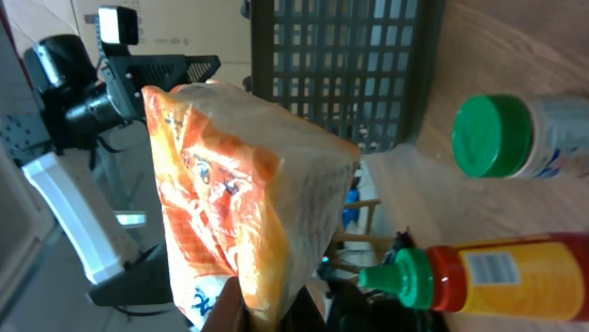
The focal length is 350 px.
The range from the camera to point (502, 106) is 26 cm.
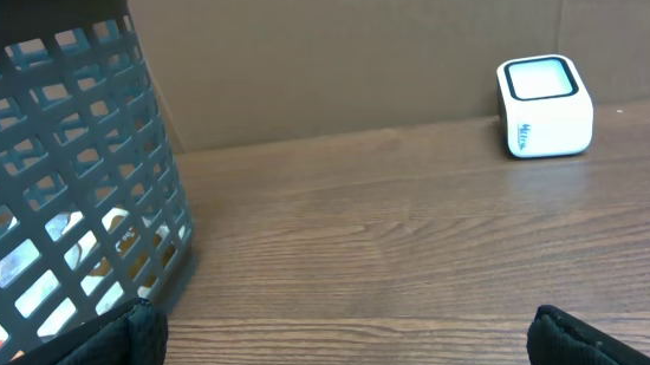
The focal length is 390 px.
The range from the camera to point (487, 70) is 55 cm.
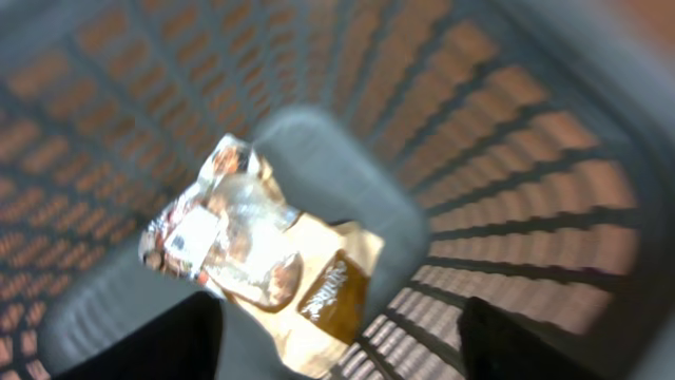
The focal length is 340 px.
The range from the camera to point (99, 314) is 32 cm.
